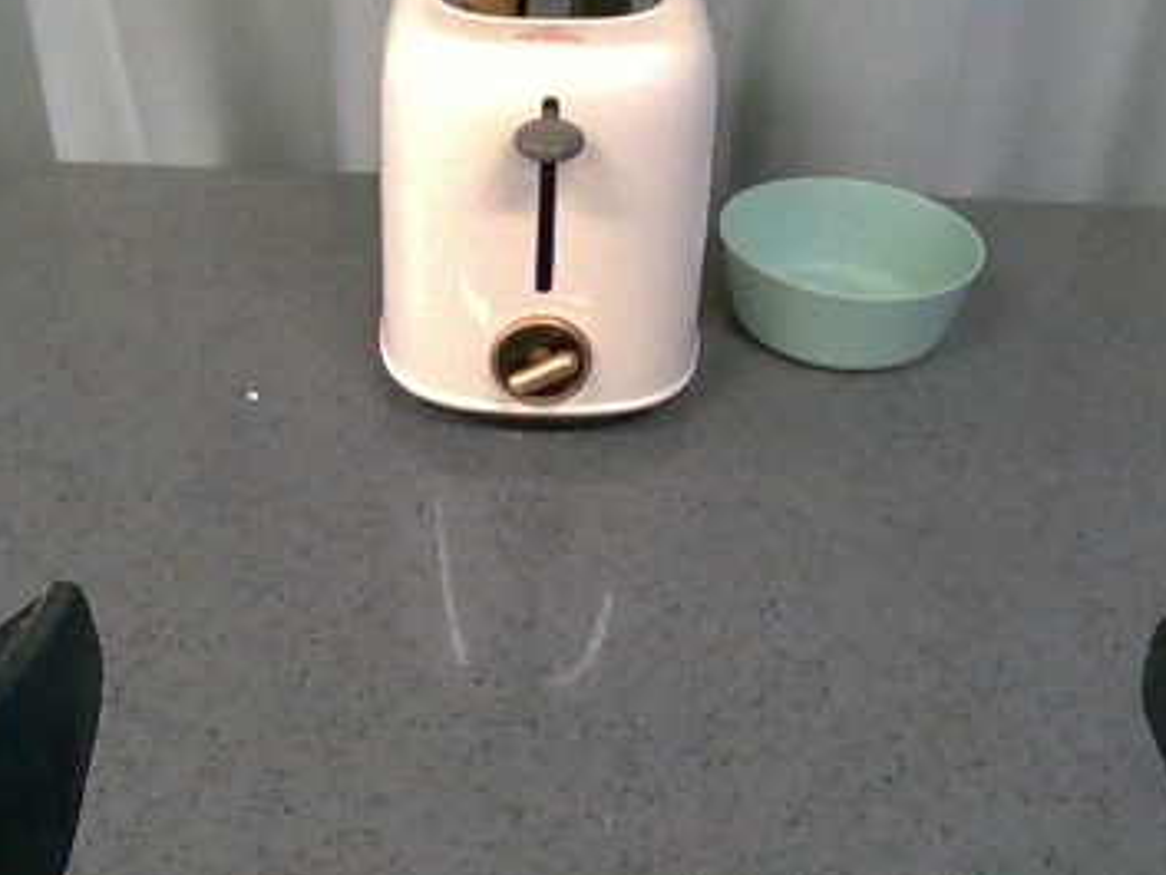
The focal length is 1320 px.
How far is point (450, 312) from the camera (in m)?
0.513
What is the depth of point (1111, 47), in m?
0.711
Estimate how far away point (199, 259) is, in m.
0.683
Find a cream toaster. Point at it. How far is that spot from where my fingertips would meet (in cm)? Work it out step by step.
Where the fingertips would meet: at (610, 639), depth: about 10.2 cm
Cream toaster: at (549, 130), depth: about 45.3 cm
Forward = object depth - fingertip depth = 45.3 - 10.2 = 35.1 cm
Right of the fingertips: about 1.0 cm
Down from the fingertips: about -10.1 cm
Straight-line distance = sqrt(forward^2 + right^2 + down^2) = sqrt(35.1^2 + 1.0^2 + (-10.1)^2) = 36.5 cm
